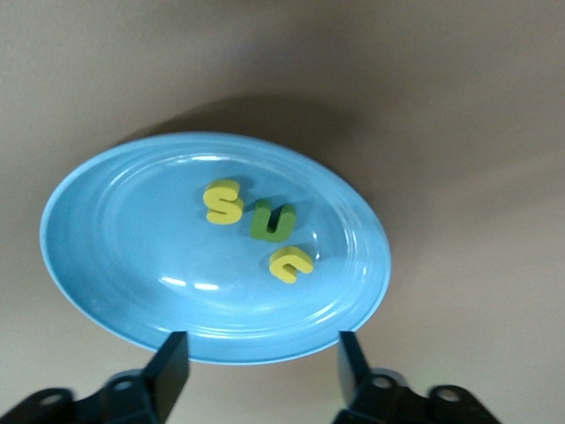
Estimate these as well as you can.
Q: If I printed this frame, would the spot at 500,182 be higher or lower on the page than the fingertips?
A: higher
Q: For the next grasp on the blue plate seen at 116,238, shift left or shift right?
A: left
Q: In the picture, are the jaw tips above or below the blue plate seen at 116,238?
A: below
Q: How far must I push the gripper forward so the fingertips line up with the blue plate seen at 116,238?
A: 3.6 centimeters
